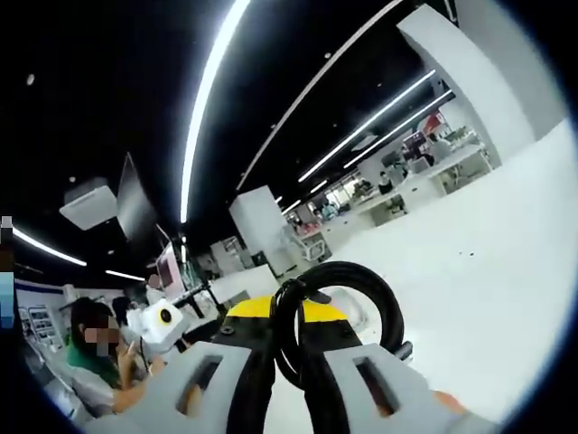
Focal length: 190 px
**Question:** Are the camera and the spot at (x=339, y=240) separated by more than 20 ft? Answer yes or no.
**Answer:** No.

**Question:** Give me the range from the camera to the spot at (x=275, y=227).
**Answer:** It's 16.0 ft away.

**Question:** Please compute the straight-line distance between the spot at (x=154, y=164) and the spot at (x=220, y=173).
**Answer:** Around 5.1 ft.

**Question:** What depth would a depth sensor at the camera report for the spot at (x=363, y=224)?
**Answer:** Roughly 8.6 ft.

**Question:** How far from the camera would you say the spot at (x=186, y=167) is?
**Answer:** The camera is 8.3 ft from the spot at (x=186, y=167).

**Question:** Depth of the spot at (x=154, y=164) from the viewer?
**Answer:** 8.0 ft or so.

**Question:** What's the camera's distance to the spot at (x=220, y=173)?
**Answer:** Close to 12.6 ft.

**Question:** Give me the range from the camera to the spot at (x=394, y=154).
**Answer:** Roughly 14.3 ft.

